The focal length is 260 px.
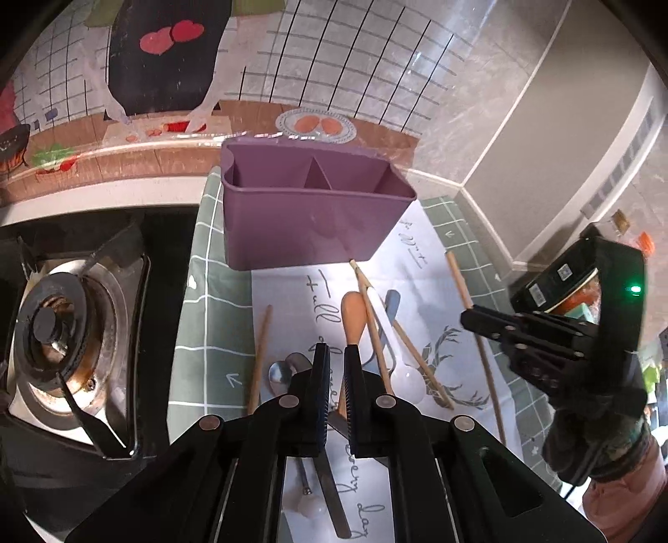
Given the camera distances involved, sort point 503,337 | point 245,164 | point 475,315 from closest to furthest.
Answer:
1. point 503,337
2. point 475,315
3. point 245,164

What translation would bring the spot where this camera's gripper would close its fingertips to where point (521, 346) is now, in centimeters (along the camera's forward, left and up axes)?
(0.5, -12.5, -0.9)

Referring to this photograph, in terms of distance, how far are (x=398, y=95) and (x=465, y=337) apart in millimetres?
349

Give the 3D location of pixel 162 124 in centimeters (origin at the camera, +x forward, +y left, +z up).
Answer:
(24.2, 23.6, 21.6)

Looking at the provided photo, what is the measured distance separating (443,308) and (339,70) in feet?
1.122

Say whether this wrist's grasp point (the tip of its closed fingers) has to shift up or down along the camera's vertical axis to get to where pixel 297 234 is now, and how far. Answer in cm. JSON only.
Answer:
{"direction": "up", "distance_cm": 8.0}

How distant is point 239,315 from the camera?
225mm

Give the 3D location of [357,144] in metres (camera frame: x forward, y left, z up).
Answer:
(0.352, -0.034, 0.210)

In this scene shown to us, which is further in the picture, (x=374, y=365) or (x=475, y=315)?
(x=374, y=365)

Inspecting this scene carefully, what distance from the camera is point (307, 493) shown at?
5.93 inches

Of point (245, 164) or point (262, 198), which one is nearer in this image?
point (262, 198)

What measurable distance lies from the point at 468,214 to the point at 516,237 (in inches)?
4.45

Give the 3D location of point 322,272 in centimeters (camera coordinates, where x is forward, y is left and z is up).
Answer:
(28.7, 1.4, 1.1)

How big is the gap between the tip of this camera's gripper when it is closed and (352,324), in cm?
12.9

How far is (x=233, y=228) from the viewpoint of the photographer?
8.05 inches

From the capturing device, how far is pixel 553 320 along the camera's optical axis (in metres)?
0.163

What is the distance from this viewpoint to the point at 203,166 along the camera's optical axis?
309 mm

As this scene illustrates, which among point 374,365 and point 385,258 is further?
point 385,258

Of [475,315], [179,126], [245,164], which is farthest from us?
[179,126]

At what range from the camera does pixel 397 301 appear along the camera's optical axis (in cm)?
29.7

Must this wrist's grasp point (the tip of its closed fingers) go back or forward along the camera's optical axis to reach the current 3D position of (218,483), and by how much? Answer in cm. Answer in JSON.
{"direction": "back", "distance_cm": 8.6}

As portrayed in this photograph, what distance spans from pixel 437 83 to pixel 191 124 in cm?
35.5

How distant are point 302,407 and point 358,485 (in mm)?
166

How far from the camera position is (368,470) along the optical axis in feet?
0.573

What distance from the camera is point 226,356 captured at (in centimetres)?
19.3

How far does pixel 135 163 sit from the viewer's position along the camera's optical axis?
0.857 feet

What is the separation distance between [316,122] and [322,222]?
18.7 cm
